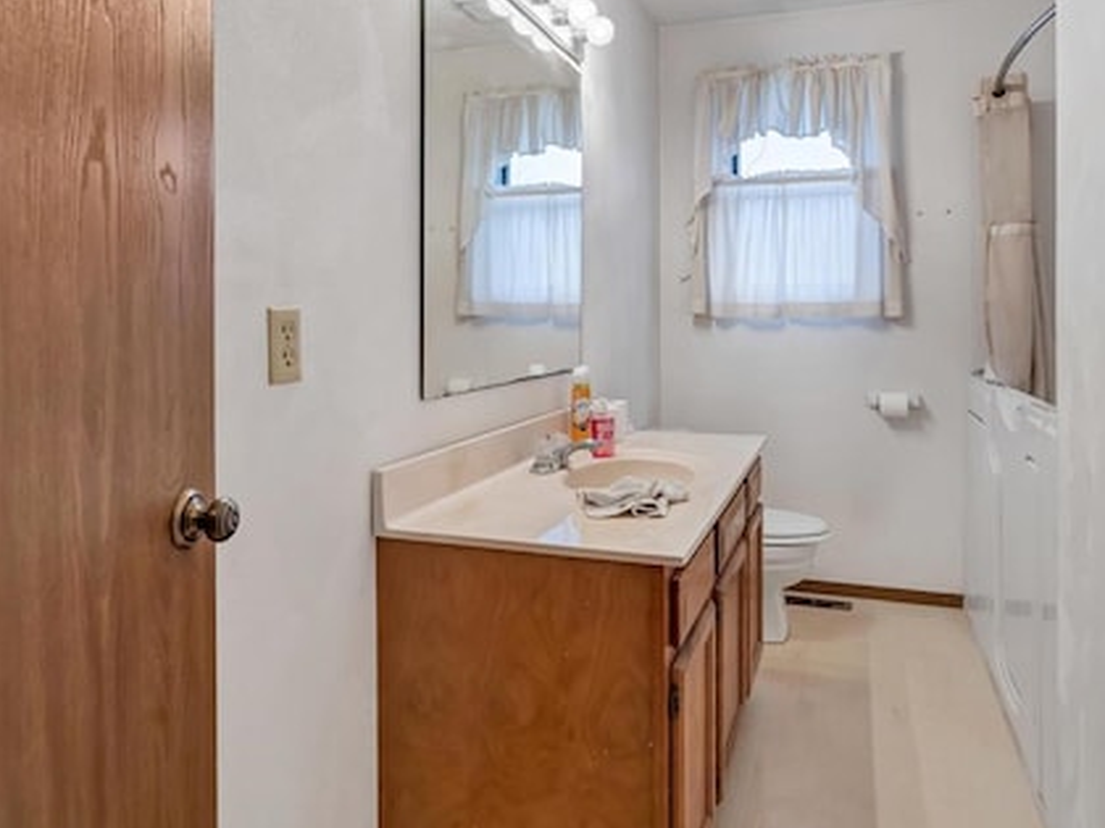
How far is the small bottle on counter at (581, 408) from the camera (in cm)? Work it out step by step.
Endpoints: (580, 364), (579, 442)
Physical span ≈ 22.1 cm
Span in pixels = √((580 - 579)² + (442 - 364)²) = 78 px
Focal length ≈ 760 px
Distance = focal length · physical span / span in pixels = 760 · 22.1 / 78 = 215.3 cm
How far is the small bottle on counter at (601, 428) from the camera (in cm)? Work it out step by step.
Endpoints: (602, 399), (603, 457)
Physical span ≈ 16.5 cm
Span in pixels = √((603 - 602)² + (457 - 399)²) = 58 px
Distance = focal length · physical span / span in pixels = 760 · 16.5 / 58 = 216.2 cm
